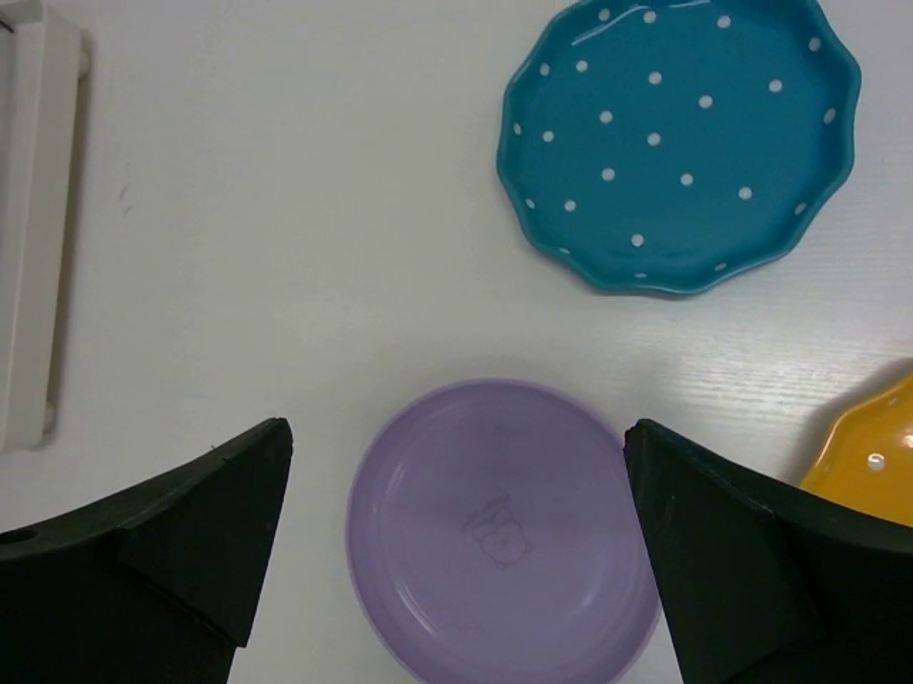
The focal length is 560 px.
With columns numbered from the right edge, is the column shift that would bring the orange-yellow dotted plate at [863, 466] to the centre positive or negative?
Positive.
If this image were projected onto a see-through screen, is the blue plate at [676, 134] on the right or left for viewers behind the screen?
Left.
